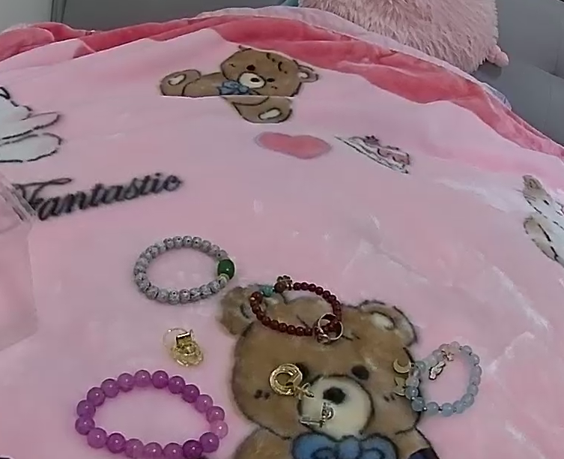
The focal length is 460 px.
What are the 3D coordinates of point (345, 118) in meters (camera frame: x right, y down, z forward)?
(0.088, -0.153, 0.611)

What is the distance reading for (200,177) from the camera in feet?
1.336

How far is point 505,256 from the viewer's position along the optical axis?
405 millimetres

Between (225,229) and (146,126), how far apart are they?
0.194 metres

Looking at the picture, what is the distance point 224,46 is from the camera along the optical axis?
67.5 cm

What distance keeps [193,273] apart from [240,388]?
0.100m

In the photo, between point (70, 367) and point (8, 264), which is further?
point (8, 264)

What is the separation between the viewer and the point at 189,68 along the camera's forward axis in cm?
64.6

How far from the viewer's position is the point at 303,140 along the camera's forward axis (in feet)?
1.675

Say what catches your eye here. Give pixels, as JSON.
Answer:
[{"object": "purple bracelet", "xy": [150, 416]}, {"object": "grey bracelet", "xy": [183, 270]}]

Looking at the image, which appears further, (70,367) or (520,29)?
(520,29)

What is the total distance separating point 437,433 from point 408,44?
763mm

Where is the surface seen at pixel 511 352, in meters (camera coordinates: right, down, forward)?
(0.171, 0.080, 0.301)

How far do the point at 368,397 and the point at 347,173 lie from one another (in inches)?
10.39

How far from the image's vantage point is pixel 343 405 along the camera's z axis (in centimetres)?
24.0

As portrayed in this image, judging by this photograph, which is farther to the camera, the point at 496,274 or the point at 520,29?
the point at 520,29

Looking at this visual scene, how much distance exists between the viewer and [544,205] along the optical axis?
0.560 meters

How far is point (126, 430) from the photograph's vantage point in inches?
7.92
